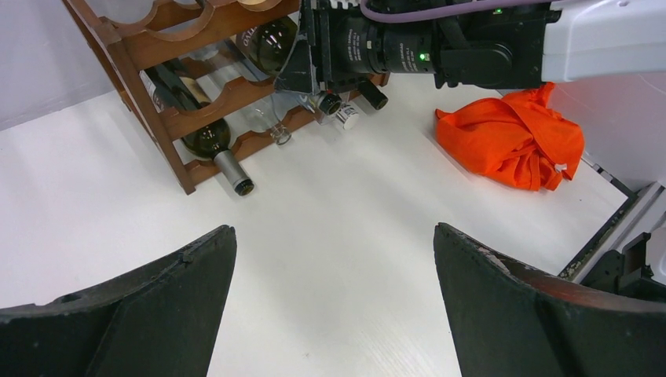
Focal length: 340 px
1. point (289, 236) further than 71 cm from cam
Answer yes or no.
no
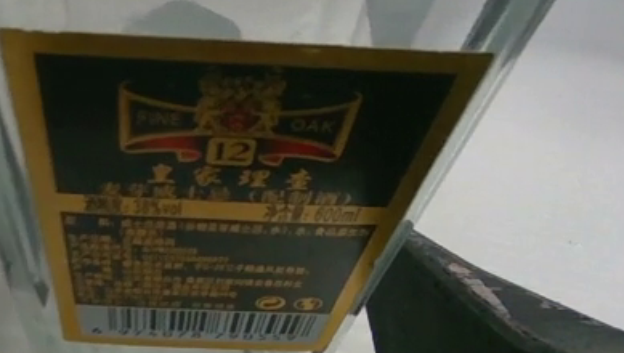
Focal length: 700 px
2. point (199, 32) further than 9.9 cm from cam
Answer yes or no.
no
